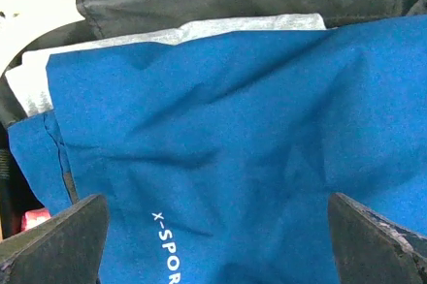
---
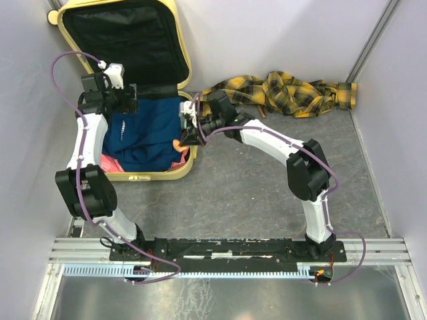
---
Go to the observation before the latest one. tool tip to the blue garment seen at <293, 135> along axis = 85 mm.
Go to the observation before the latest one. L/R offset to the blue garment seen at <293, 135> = Right by 50 mm.
